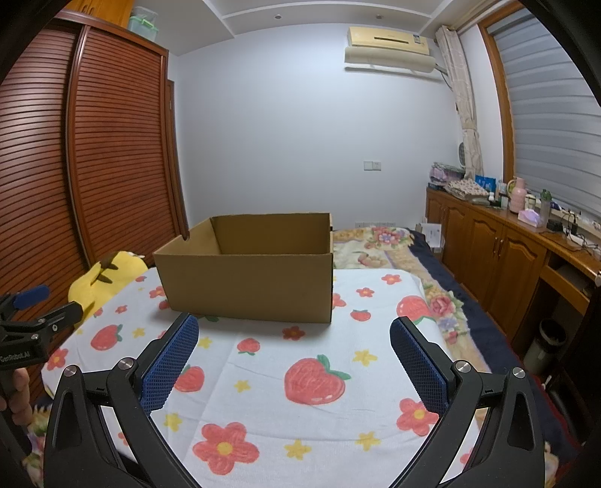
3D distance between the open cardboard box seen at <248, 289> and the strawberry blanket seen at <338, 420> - 225 millimeters
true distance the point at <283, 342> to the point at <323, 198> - 1966 millimeters
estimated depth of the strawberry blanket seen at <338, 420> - 194 millimeters
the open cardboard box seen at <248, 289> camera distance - 342 millimeters
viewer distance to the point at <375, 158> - 1961 millimeters
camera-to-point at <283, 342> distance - 321 millimeters
